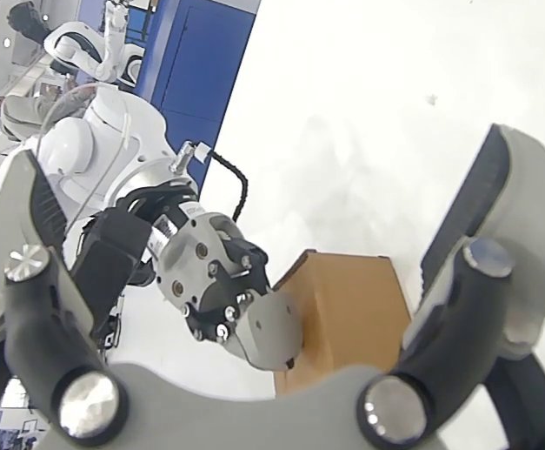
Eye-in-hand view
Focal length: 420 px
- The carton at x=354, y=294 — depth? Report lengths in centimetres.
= 32.2
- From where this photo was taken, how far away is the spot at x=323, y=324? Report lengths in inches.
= 11.9
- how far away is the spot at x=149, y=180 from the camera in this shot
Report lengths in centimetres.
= 34.4
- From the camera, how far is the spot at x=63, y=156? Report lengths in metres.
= 0.360
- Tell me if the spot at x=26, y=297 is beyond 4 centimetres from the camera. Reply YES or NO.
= YES
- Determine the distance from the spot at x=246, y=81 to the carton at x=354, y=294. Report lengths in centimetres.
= 50.7
